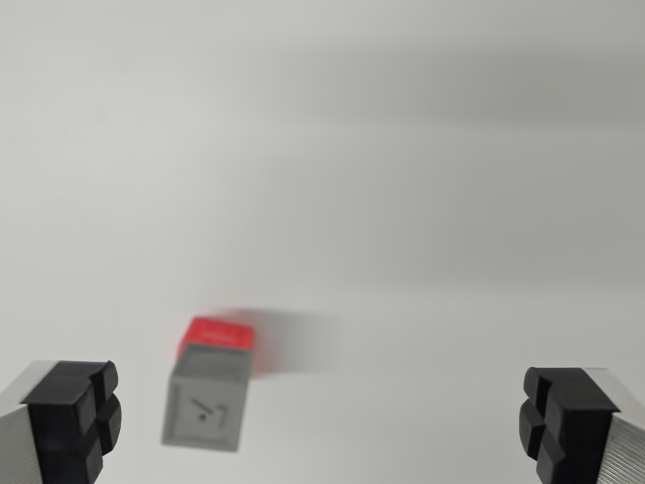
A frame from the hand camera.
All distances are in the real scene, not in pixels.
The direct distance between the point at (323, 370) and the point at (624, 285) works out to 27.7 centimetres.
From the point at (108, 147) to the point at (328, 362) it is 26.0 centimetres.
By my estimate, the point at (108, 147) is 40.6 centimetres from the camera.
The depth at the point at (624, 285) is 45.2 centimetres.
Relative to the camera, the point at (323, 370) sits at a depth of 46.9 centimetres.
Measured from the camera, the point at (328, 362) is 46.7 centimetres away.
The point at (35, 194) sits 41.5 centimetres from the camera.
